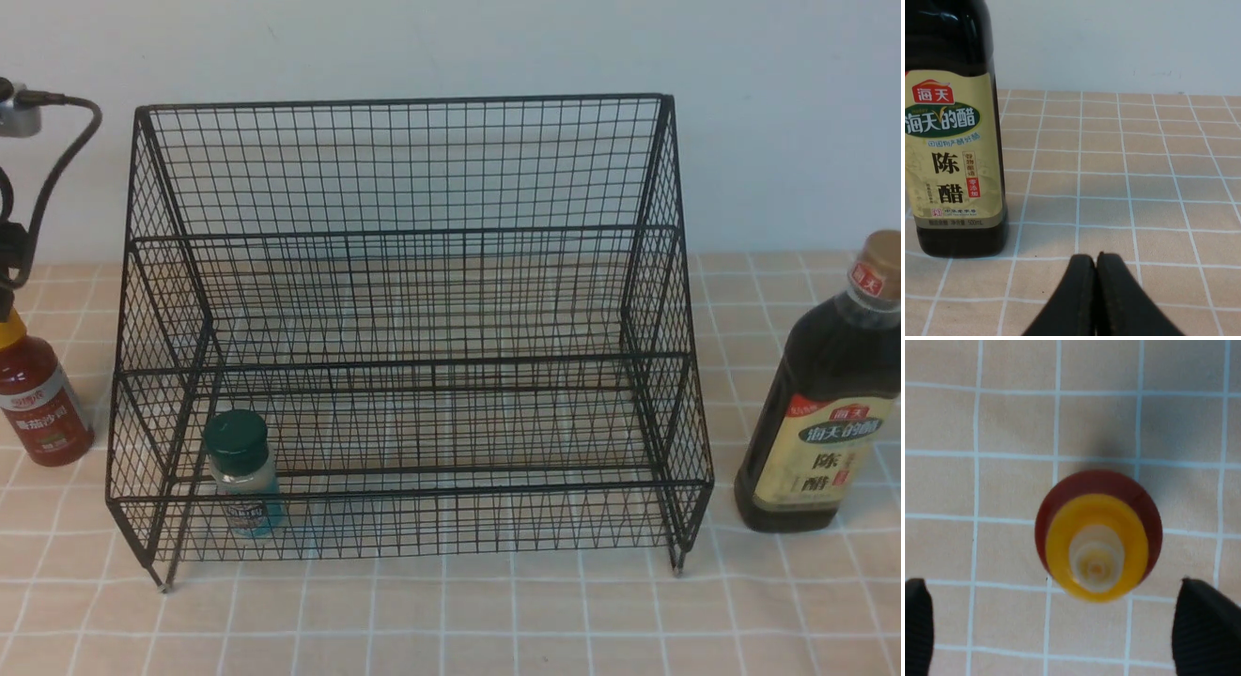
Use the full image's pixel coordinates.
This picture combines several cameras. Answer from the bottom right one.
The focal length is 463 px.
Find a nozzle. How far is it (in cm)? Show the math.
Position in the image: (1097, 547)
Endpoints: (1095, 526), (1098, 592)
Size in pixels = sqrt((1098 - 1095)^2 + (592 - 526)^2) = 66 px
Actual size: about 1.9 cm
Distance from the camera = focal length * actual size / size in pixels = 463 * 1.9 / 66 = 13.3 cm
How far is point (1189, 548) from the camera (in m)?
0.269
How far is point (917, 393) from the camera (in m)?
0.289
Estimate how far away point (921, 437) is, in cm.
28.9
